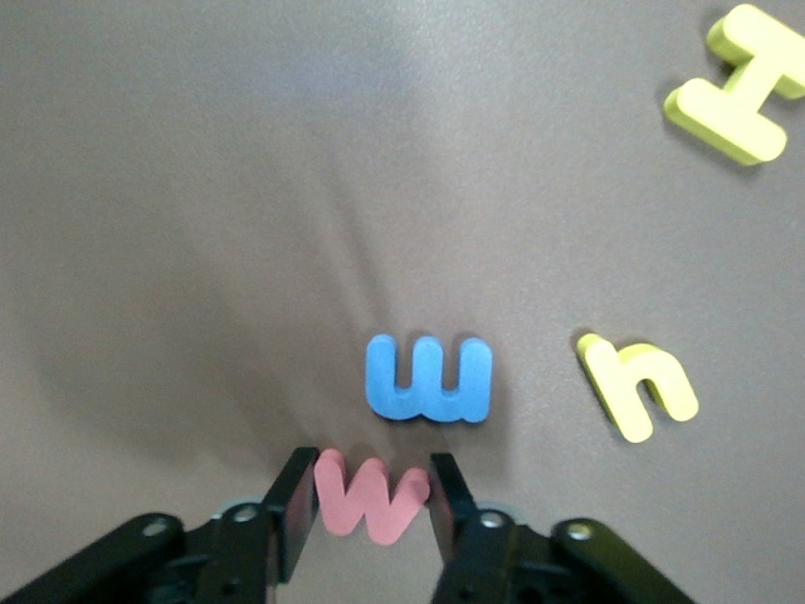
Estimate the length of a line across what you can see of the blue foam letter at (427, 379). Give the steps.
Actual size ≈ 2.4 cm
Edges: (426, 417), (430, 337)
Size in the image = √((430 - 426)² + (417 - 337)²) = 80 px
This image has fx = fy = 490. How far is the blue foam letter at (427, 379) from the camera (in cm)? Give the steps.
Depth = focal length × actual size / size in the image = 490 × 2.4 / 80 = 14.7 cm
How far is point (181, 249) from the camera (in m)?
0.14
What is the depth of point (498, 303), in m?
0.14
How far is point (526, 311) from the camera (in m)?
0.14
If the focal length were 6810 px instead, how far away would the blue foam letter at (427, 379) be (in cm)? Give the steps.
Depth = focal length × actual size / size in the image = 6810 × 2.4 / 80 = 204.3 cm
